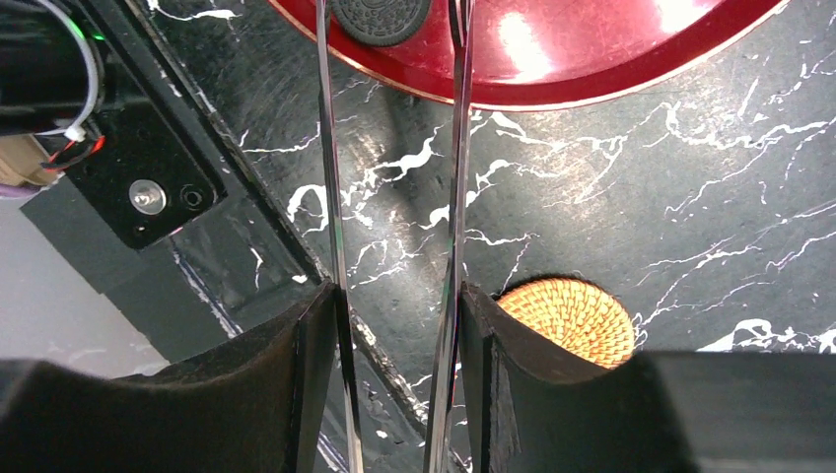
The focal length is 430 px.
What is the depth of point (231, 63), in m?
0.21
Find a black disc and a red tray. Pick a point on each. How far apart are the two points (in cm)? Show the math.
Black disc: pixel (379, 22), depth ≈ 18.9 cm
Red tray: pixel (567, 53), depth ≈ 20.1 cm
Gap in the image plane ≈ 8.8 cm
Depth gap = 20.1 - 18.9 = 1.2 cm
Straight-line distance = √(gap in the image plane² + depth gap²) = √(8.8² + 1.2²) = 8.9 cm
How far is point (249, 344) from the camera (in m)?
0.09
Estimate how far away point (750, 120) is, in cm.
21.2
